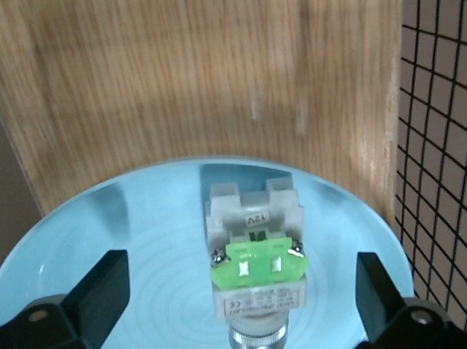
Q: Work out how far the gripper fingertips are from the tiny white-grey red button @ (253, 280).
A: 1.9 centimeters in a straight line.
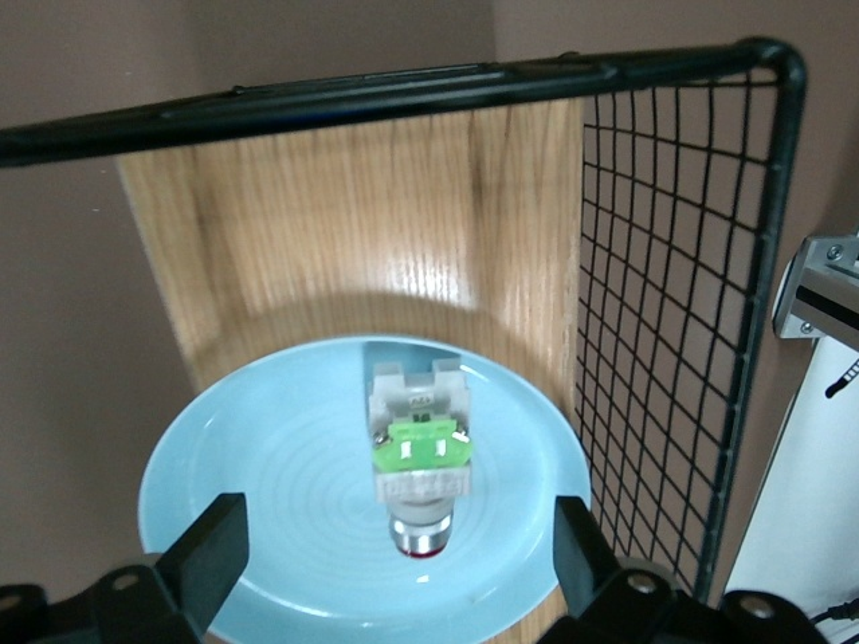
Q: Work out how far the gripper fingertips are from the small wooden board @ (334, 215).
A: 10.6 centimeters in a straight line.
